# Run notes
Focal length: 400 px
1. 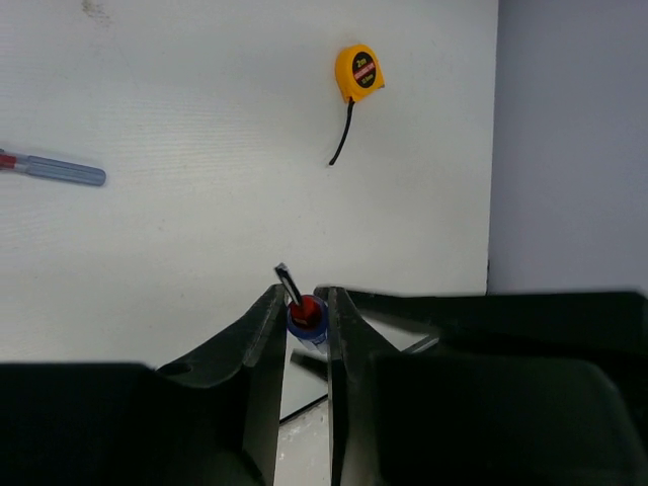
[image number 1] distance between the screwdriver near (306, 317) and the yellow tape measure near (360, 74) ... 390 mm
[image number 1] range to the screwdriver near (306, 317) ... 132 mm
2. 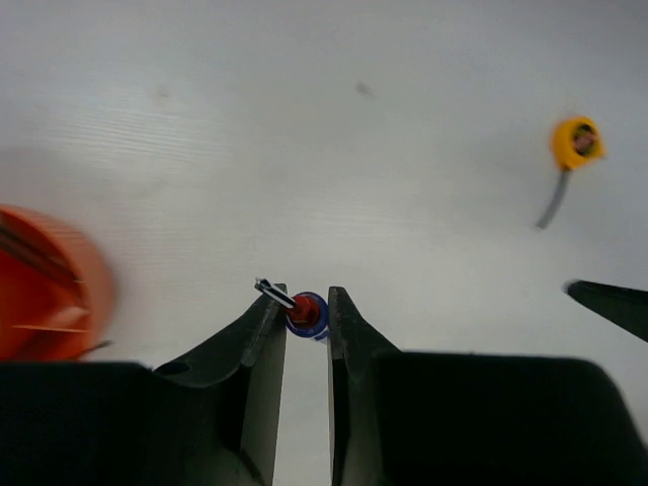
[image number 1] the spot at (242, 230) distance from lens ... 409 mm
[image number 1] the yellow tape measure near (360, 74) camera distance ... 449 mm
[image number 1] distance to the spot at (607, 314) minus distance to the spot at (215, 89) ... -236 mm
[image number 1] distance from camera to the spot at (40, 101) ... 285 mm
